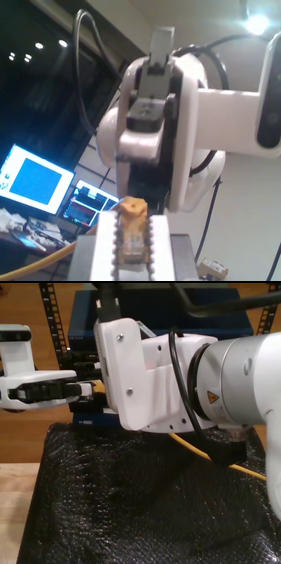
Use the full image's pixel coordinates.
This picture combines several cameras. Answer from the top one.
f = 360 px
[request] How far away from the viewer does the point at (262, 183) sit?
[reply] 2903 millimeters.
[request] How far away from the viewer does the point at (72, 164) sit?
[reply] 2592 millimeters.
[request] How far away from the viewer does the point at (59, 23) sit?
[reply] 2416 millimeters.
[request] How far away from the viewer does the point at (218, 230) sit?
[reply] 2966 millimeters.
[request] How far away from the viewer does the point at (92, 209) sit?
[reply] 2247 millimeters.
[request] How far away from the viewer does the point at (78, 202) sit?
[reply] 2222 millimeters.
